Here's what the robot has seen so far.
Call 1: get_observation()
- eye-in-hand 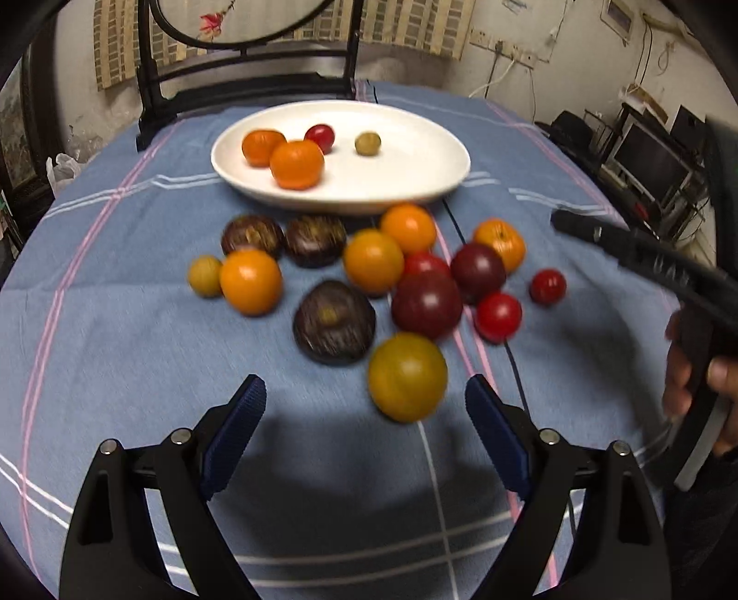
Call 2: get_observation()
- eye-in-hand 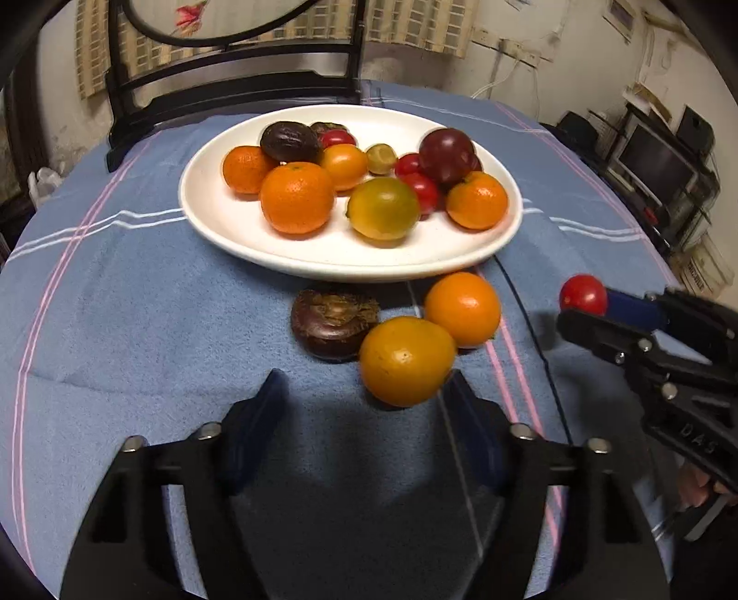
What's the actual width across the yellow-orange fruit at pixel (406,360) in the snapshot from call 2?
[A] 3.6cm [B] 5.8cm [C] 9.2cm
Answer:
A
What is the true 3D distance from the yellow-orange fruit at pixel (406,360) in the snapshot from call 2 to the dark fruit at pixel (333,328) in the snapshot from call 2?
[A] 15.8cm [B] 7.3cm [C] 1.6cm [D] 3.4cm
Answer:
D
